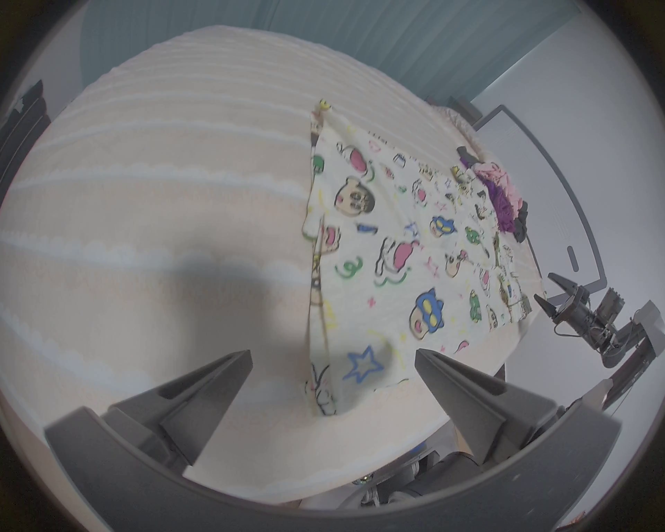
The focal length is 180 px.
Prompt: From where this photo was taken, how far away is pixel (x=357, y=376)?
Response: 0.107 meters

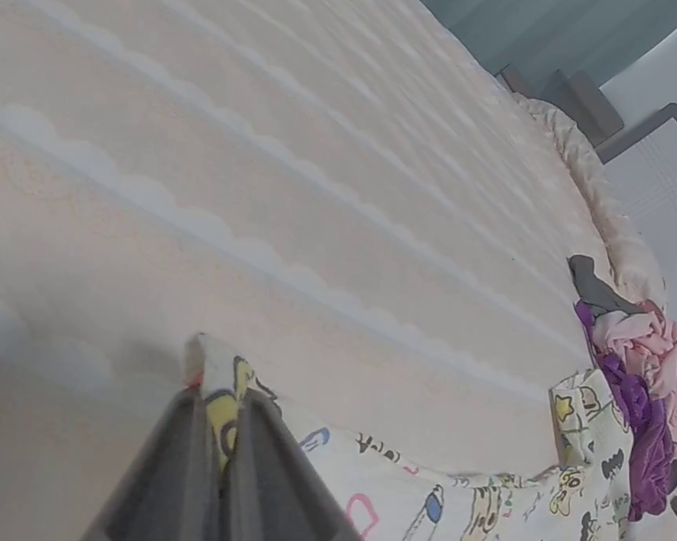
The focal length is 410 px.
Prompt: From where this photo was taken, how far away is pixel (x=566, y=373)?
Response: 0.442 meters

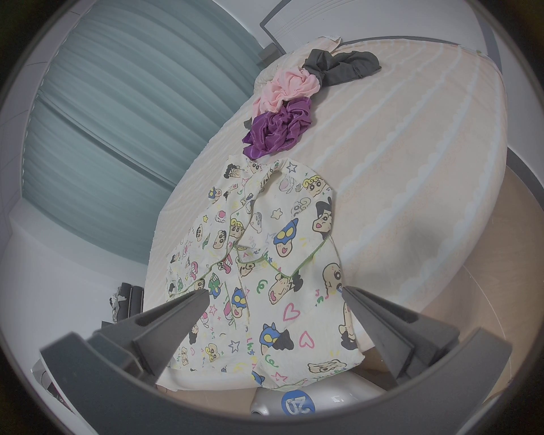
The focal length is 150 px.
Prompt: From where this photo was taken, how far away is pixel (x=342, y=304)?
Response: 0.139 meters

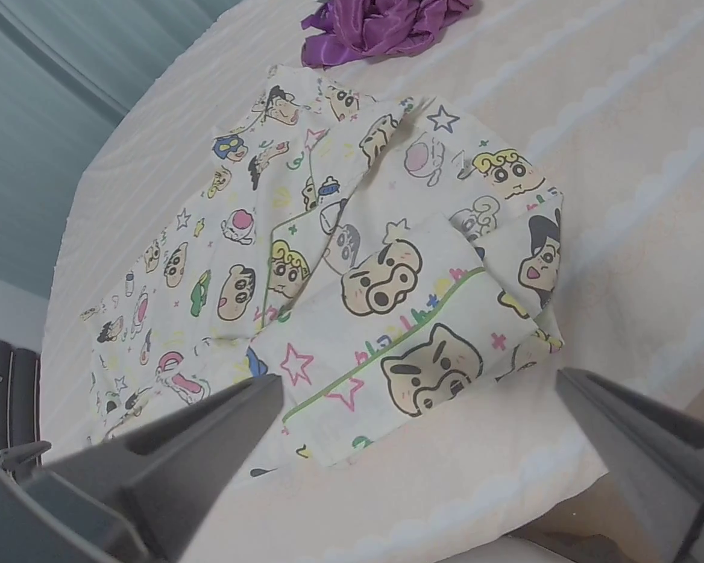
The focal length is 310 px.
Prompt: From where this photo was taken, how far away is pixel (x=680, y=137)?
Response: 0.116 meters

